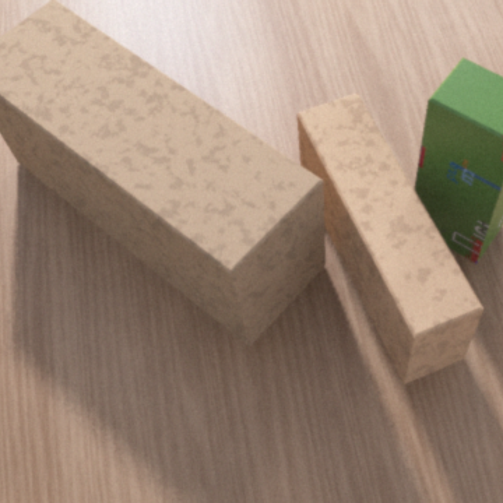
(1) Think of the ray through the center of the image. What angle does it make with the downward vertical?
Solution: About 30 deg.
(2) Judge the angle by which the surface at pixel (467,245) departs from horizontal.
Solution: About 90 deg.
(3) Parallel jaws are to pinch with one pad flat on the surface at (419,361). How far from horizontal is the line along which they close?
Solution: About 0 deg.
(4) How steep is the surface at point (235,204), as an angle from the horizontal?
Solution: About 0 deg.
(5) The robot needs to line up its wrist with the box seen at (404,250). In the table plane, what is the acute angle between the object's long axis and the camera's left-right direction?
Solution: About 69 deg.
